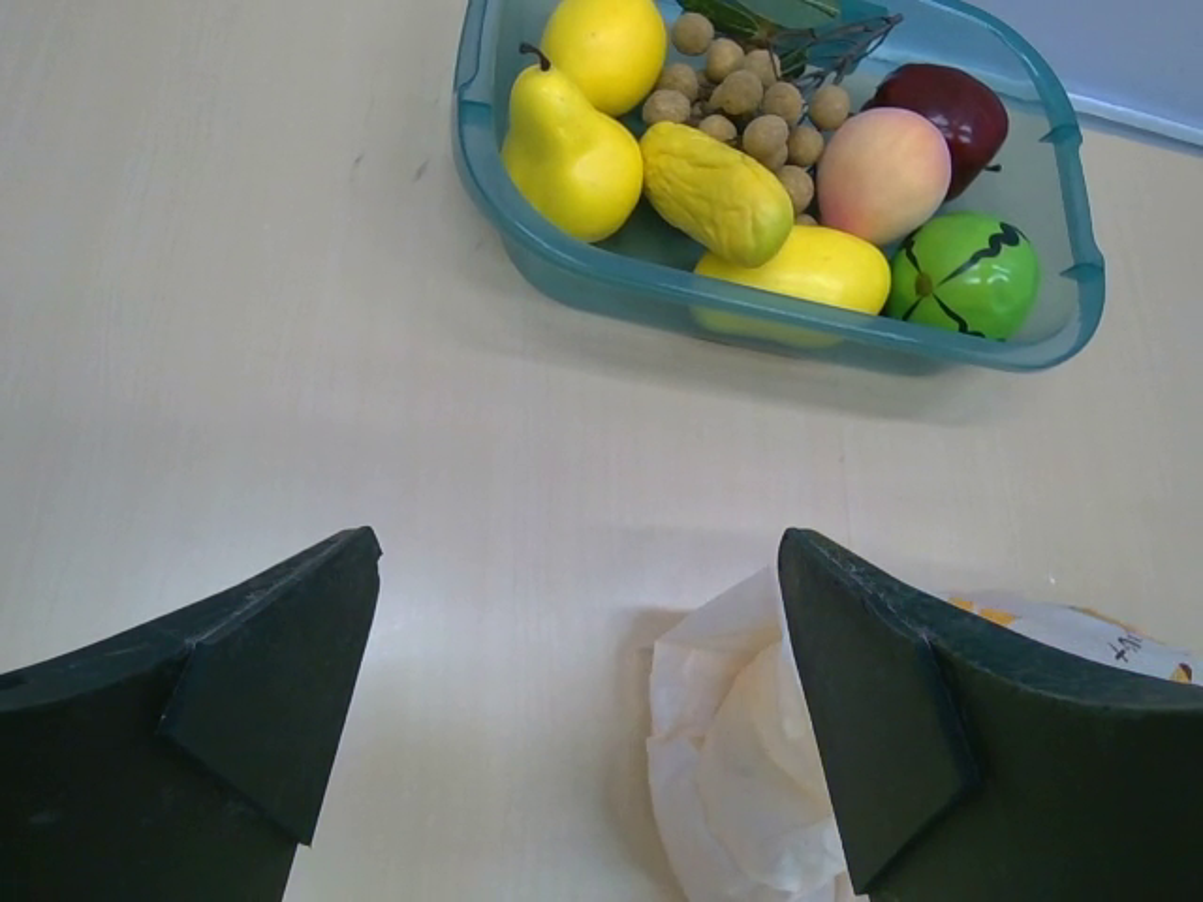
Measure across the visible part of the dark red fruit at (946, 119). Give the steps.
True size ≈ 7.7 cm
Endpoints: (899, 68), (986, 163)
Size in pixels = √((986 − 899)² + (163 − 68)²) = 129 px
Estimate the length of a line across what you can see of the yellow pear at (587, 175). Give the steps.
True size ≈ 7.7 cm
Endpoints: (510, 105), (630, 214)
Size in pixels = √((630 − 510)² + (214 − 105)²) = 162 px
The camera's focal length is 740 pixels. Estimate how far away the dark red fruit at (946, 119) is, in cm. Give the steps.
Distance from the camera = focal length × true size ÷ size in pixels = 740 × 7.7 ÷ 129 = 44.2 cm
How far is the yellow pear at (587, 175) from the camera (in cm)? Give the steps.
Distance from the camera = focal length × true size ÷ size in pixels = 740 × 7.7 ÷ 162 = 35.2 cm
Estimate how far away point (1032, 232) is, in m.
0.438
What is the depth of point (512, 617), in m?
0.345
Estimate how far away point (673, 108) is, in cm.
40.9
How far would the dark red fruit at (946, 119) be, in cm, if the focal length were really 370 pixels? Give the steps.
Distance from the camera = focal length × true size ÷ size in pixels = 370 × 7.7 ÷ 129 = 22.1 cm
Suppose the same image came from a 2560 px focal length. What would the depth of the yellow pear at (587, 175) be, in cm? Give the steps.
Distance from the camera = focal length × true size ÷ size in pixels = 2560 × 7.7 ÷ 162 = 121.7 cm
